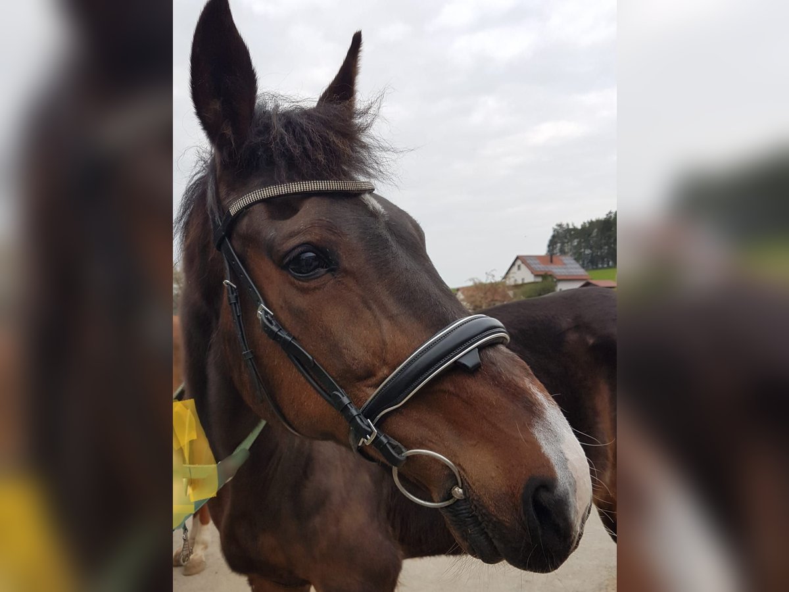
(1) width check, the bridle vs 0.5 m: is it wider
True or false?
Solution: False.
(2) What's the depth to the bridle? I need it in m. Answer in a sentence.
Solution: It's about 0.724 m away.
